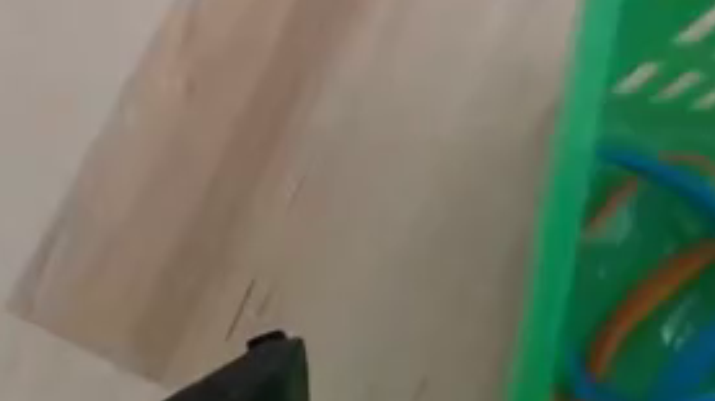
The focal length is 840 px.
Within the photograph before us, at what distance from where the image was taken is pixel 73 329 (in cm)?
14.7

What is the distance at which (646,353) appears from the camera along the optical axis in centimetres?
14.7

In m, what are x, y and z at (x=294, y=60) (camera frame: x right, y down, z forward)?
(-0.010, -0.024, 0.146)

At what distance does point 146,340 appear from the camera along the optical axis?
147mm

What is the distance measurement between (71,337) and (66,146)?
32 mm

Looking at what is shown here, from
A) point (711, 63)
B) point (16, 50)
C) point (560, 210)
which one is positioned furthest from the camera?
point (16, 50)

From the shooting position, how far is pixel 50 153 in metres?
0.146

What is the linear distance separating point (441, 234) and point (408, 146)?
0.017 meters

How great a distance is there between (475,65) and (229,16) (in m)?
0.043

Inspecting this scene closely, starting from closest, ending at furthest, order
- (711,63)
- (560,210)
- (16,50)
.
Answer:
(560,210)
(711,63)
(16,50)

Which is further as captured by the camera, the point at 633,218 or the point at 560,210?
the point at 633,218

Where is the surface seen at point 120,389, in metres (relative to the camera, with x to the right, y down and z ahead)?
(-0.040, 0.032, 0.147)

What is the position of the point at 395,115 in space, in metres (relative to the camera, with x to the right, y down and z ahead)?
(0.007, -0.015, 0.147)

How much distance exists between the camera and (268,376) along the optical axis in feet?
0.306

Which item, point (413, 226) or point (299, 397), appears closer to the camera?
point (299, 397)

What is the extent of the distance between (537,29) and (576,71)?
55mm

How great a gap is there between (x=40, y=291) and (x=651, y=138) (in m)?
0.108

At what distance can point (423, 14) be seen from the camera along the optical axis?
0.481ft

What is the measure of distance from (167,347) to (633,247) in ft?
0.274

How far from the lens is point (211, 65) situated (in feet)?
0.480

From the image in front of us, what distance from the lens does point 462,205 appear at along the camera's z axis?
14.7 centimetres

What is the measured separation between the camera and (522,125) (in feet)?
0.483

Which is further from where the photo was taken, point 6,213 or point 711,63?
point 6,213
